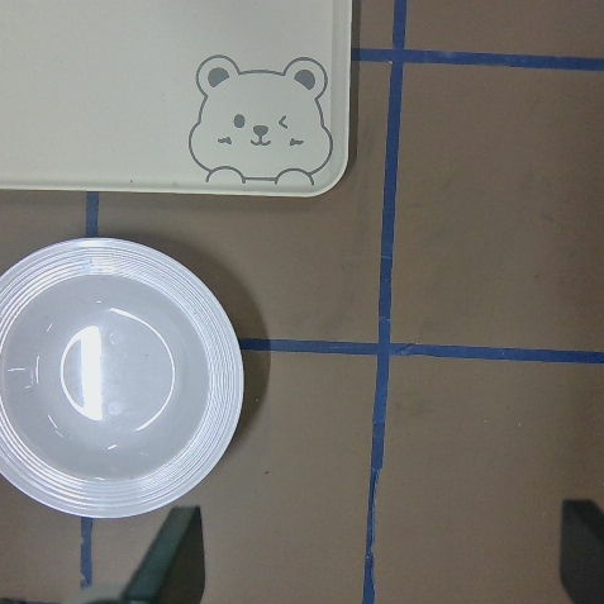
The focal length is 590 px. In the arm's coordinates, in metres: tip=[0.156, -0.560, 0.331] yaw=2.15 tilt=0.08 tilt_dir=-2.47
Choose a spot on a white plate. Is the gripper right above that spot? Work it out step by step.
White plate: at (101, 380)
Going straight down, the gripper lands at: (353, 367)
Offset right in the picture ≈ -0.210 m
Offset up in the picture ≈ -0.007 m
Picture right, in the arm's axes = (cos(yaw), sin(yaw)) = (cos(2.15), sin(2.15)) = (-0.547, 0.837)
Picture up, in the arm's axes = (-sin(yaw), cos(yaw)) = (-0.837, -0.547)
Move = offset right × picture right + offset up × picture up = -0.210 × (-0.547, 0.837) + (-0.007) × (-0.837, -0.547) = (0.121, -0.172) m
New position = tip + move = (0.156, -0.560) + (0.121, -0.172) = (0.277, -0.732) m
Length of the move = √(0.121² + (-0.172)²) = 0.210 m
Lined up (within 0.02 m)? 0.210 ≥ 0.02, so no
